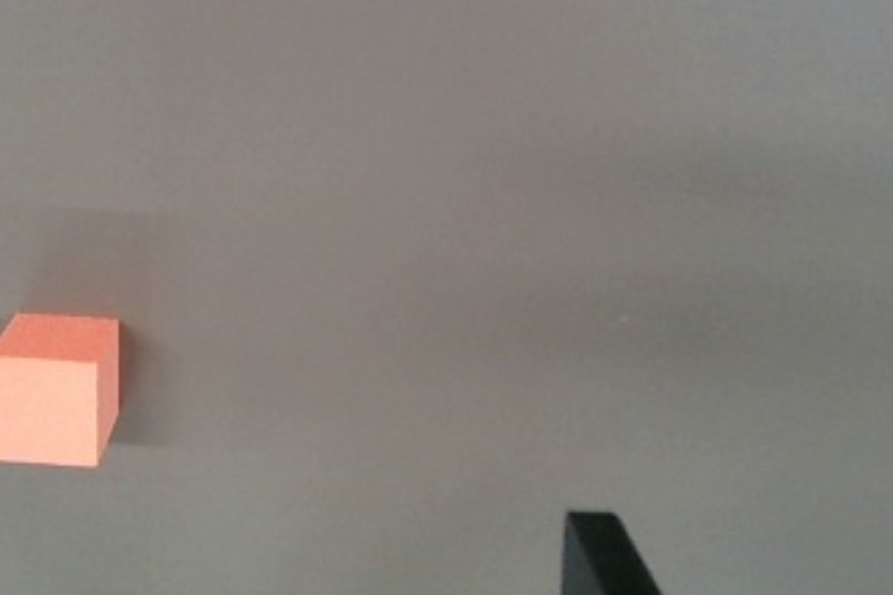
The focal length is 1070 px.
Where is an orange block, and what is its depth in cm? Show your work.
Location: (50, 364)
Endpoints: (48, 465), (55, 319)
Apparent span = sqrt((55 - 48)^2 + (465 - 319)^2) = 146 px
True span: about 8.0 cm
Depth = focal length * true span / apparent span = 1070 * 8.0 / 146 = 58.6 cm
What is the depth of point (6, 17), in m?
0.575
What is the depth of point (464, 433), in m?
0.640
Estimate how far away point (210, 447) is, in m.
0.642
